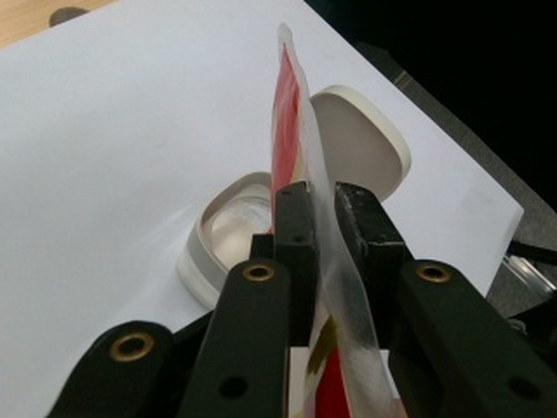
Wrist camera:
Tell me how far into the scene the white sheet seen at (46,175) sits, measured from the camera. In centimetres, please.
30.4 centimetres
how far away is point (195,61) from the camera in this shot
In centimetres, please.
39.6 centimetres
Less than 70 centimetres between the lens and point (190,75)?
yes
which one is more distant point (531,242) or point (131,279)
point (531,242)
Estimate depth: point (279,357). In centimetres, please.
5.5 centimetres
